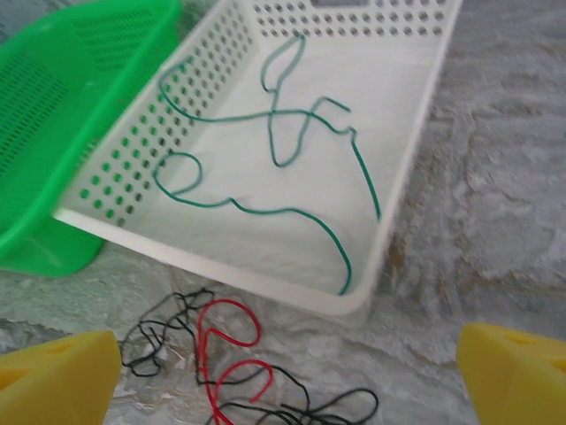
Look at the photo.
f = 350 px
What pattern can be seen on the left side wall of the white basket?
Rows of small holes
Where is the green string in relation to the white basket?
The green string is lying inside the white basket.
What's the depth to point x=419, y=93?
Estimated at 0.336 m.
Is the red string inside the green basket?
No, it is on the gray surface
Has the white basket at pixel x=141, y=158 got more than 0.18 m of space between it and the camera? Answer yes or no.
Yes.
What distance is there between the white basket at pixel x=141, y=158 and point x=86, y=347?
0.278 m
